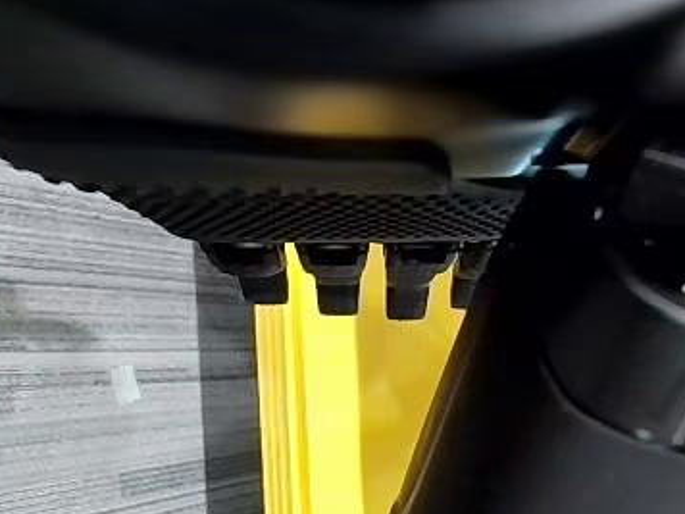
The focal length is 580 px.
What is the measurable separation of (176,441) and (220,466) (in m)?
0.068

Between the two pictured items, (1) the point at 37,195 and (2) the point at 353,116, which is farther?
(1) the point at 37,195

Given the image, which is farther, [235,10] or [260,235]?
[260,235]

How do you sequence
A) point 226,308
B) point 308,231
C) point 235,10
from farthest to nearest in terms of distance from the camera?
point 226,308 → point 308,231 → point 235,10

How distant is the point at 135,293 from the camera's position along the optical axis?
2.082 feet

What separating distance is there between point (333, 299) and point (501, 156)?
0.124 meters

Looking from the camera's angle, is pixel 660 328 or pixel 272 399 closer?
pixel 660 328

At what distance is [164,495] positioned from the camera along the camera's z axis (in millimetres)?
623

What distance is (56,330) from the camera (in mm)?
574

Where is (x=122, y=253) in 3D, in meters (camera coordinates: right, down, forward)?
(-0.226, -0.001, 0.631)

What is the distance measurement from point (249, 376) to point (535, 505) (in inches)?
26.99

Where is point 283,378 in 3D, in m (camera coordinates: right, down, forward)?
(-0.054, 0.112, 0.534)

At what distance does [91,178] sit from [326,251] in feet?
0.265

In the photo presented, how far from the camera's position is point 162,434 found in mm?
632

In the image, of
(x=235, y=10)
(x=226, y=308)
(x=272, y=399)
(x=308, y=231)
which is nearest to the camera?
(x=235, y=10)

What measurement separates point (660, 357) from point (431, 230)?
4.7cm

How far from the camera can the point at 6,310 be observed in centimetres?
54.9

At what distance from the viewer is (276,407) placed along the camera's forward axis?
1.766ft

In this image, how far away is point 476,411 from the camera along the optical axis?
6.3 cm

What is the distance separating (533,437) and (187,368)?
64.4 centimetres

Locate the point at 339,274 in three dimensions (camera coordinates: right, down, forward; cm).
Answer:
(0.0, 0.5, 16.5)

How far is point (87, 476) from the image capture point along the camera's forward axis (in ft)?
1.876

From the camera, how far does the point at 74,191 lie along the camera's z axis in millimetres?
608
